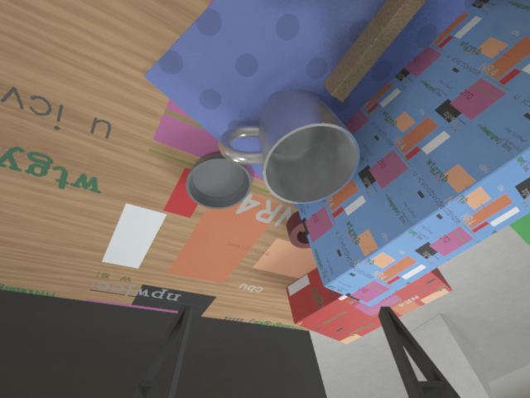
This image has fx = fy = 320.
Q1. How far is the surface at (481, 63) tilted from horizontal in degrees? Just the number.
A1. 90

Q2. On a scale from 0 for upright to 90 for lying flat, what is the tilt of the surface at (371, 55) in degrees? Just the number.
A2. 89

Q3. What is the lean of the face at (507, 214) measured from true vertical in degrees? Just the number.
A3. 90

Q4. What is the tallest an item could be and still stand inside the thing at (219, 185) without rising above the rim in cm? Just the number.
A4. 1.2

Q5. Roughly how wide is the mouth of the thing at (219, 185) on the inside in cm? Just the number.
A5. 5.7

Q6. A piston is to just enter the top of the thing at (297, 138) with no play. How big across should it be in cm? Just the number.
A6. 7.0

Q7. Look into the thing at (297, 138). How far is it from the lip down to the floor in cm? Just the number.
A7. 6.1

